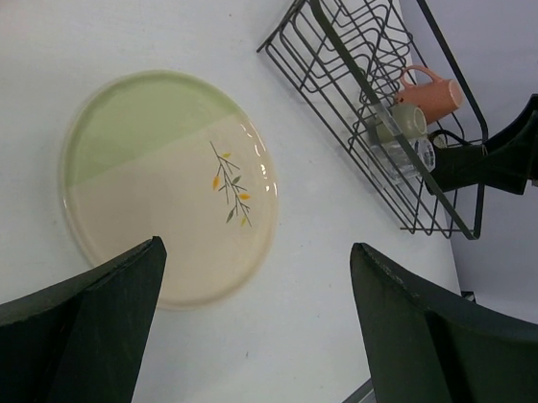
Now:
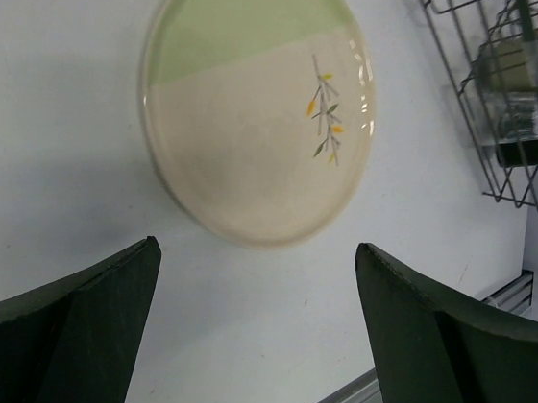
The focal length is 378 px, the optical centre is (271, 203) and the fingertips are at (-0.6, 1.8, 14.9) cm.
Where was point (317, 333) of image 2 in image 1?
[265, 383]
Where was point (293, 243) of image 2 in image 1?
[222, 299]
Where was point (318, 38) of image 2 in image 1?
[213, 127]
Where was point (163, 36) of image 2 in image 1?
[75, 147]
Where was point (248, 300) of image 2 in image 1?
[188, 361]
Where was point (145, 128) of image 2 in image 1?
[69, 223]
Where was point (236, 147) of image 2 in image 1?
[154, 225]
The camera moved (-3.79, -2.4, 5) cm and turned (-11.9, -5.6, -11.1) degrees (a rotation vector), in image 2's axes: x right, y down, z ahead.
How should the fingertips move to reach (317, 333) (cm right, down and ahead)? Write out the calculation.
Match in image 1: (265, 383)
Lens distortion: small
With the camera's turn undone = (265, 383) rotated by (11.9, 5.6, 11.1) degrees = (276, 294)
Disparity in x = 276 - 317 = -41 px
Pixels from centre = 276 - 271 = 5 px
Depth = (focal length · move right - pixels from centre · move ahead) / disparity = (378 · (-3.79) - 5 · 5) / (-41) = (-1432.62 - 25) / (-41) = -1457.62 / (-41) = 35.6 cm
Right of the camera = (x - centre x) · depth / focal length = (317 - 271) · 35.6 / 378 = 4.3 cm
Down from the camera = (y - centre y) · depth / focal length = (333 - 203) · 35.6 / 378 = 12.2 cm
From the fingertips = (right, down, depth) - fingertips = (4.3, 12.2, 35.6) - (-0.6, 1.8, 14.9) = (4.9, 10.4, 20.7) cm
Between the fingers? no
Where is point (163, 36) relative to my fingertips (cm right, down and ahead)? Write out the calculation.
Match in image 1: (75, 147)
Lens distortion: small
With the camera's turn undone = (75, 147) rotated by (11.9, 5.6, 11.1) degrees = (131, 33)
Disparity in x = 131 - 163 = -32 px
Pixels from centre = 131 - 271 = -140 px
Depth = (focal length · move right - pixels from centre · move ahead) / disparity = (378 · (-3.79) - (-140) · 5) / (-32) = (-1432.62 - (-700)) / (-32) = -732.62 / (-32) = 22.9 cm
Right of the camera ≈ -6.6 cm
Down from the camera ≈ -10.2 cm
From the fingertips = (right, down, depth) - fingertips = (-6.6, -10.2, 22.9) - (-0.6, 1.8, 14.9) = (-6.0, -12.0, 8.0) cm
Between the fingers? no
